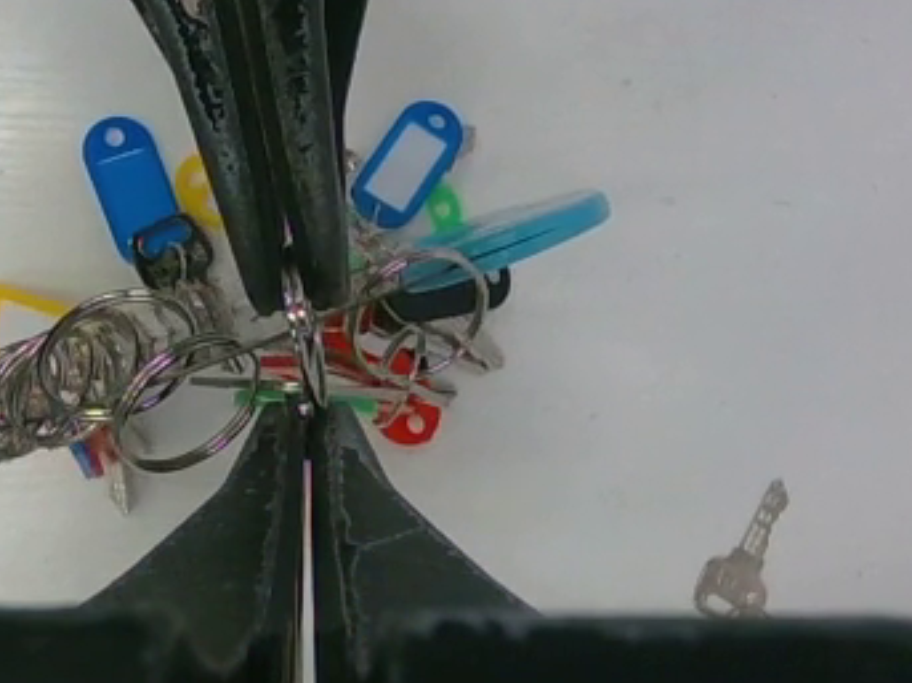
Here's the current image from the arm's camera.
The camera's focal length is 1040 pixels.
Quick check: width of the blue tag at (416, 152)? 21 millimeters
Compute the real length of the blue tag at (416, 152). 46 millimeters
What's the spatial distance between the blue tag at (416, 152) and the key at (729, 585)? 178 millimeters
